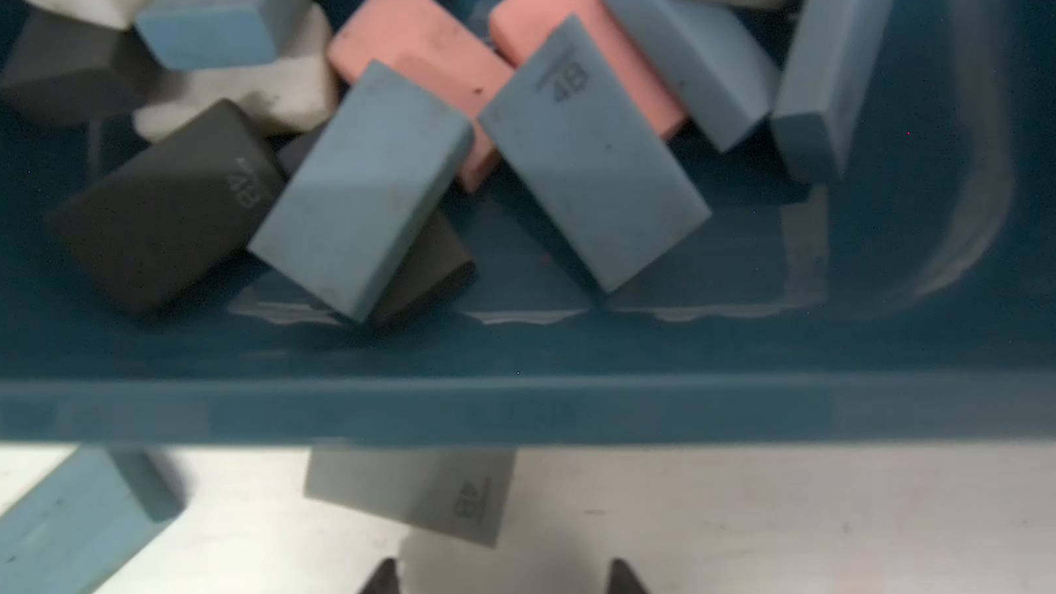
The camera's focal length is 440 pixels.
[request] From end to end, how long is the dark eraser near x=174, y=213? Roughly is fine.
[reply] Approx. 5 centimeters.
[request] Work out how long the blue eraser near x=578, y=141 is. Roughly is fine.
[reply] Approx. 4 centimeters.
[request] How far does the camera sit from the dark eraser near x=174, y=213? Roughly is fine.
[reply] Approx. 9 centimeters.
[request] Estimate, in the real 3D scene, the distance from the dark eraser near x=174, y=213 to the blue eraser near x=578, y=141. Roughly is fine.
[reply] Approx. 8 centimeters.
